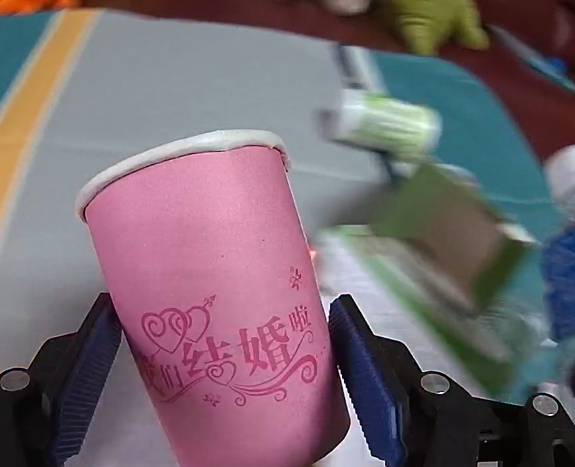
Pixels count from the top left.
The straight-line distance between the pink paper cup at (215, 295) and pixel (385, 442) is 2 inches.
Judging by eye, the pink paper cup at (215, 295) is 4 inches from the camera.
Pixel (259, 290) and pixel (279, 86) are 15 inches apart.
Pixel (460, 18) appears at a camera distance of 30 inches.
The estimated depth of pixel (279, 86) from the camera is 17 inches.
The estimated distance from pixel (492, 42) to pixel (24, 391) is 46 inches.
